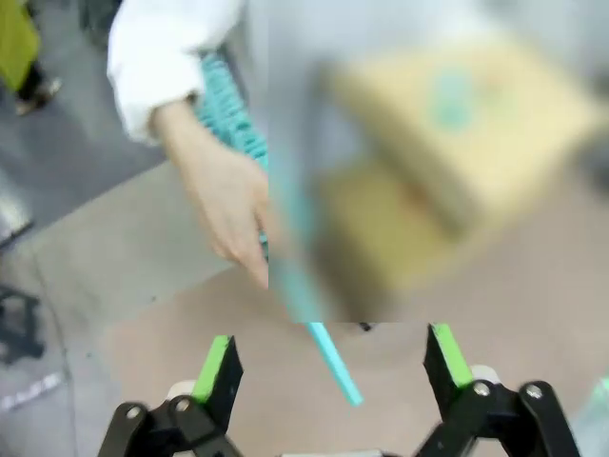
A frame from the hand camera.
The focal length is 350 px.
### Report the point-to-point distance between the point at (500, 268) and the point at (242, 166).
Options: 21.4in | 12.4in
21.4in

### Distance from camera to the point at (500, 268): does it exceed 10in?
Options: Yes | No
Yes

### How far off is the point at (594, 349) from whoever took this picture?
Options: 93.5in | 20.5in | 43.8in
20.5in

### From the camera's viewpoint, is the point at (78, 303) closer in than the point at (142, 213)?
Options: Yes | No
Yes

